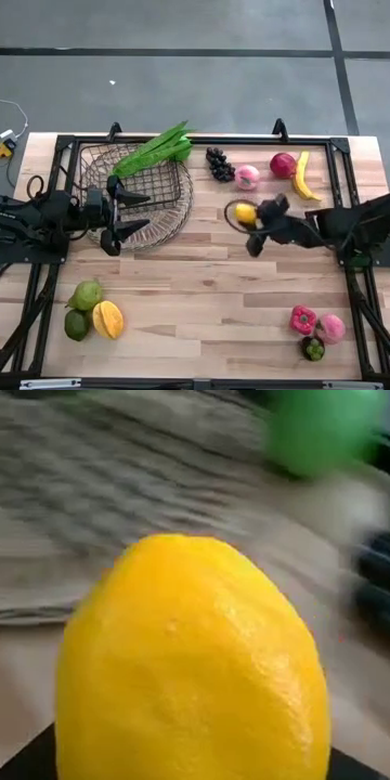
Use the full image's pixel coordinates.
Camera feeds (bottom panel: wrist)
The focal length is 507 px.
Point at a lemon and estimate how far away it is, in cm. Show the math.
Pixel: (192, 730)
Edge pixels: (55, 731), (330, 731)
Apparent size = 330 - 55 = 275 px
True size: about 4.2 cm
Depth = focal length * true size / apparent size = 507 * 4.2 / 275 = 7.7 cm
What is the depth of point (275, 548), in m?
0.341
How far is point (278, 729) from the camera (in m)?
0.071
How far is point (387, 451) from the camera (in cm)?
37.9
